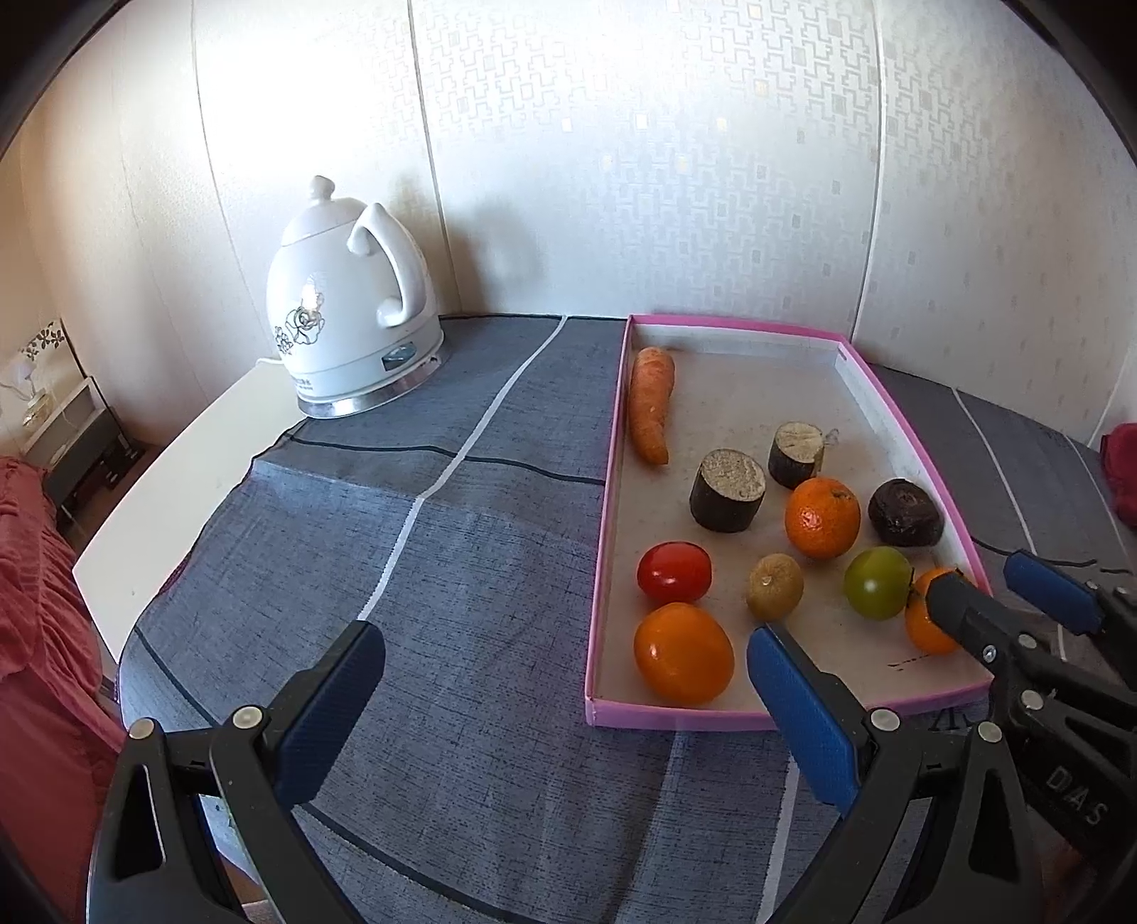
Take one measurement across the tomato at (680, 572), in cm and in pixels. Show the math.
Real size ≈ 3.1 cm
Edges: (637, 572), (711, 572)
Size in pixels = 711 − 637 = 74 px
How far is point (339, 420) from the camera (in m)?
0.318
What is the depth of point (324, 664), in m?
0.080
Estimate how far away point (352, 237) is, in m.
0.242
